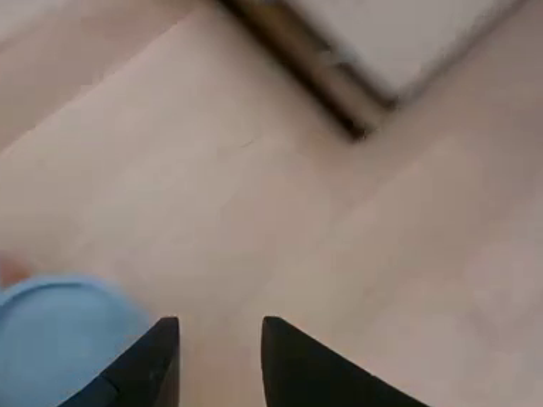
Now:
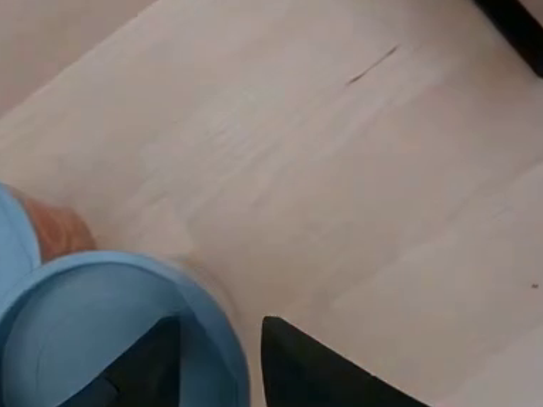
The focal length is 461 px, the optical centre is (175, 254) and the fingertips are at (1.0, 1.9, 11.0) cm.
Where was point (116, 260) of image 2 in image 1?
[67, 280]
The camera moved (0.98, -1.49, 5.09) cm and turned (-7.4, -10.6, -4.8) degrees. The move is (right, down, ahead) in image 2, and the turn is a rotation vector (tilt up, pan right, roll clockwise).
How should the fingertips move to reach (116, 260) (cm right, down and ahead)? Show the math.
In image 1: (67, 280)
Lens distortion: small
Corrected for the turn = (67, 280) rotated by (7.4, 10.6, 4.8) degrees = (155, 215)
Disparity in y = 215 − 260 = -45 px
Pixels from centre = 215 − 254 = -39 px
Depth = (focal length × move down − pixels from centre × move ahead) / disparity = (461 × (-1.49) − (-39) × 5.09) / (-45) = (-686.89 − (-198.51)) / (-45) = -488.38 / (-45) = 10.9 cm
Right of the camera = (x − centre x) × depth / focal length = (116 − 175) × 10.9 / 461 = -1.4 cm
Down from the camera = (y − centre y) × depth / focal length = (260 − 254) × 10.9 / 461 = 0.1 cm
Offset = (right, down, depth) − fingertips = (-1.4, 0.1, 10.9) − (1.0, 1.9, 11.0) = (-2.4, -1.8, -0.1) cm
Is that point where the fingertips would close? maybe
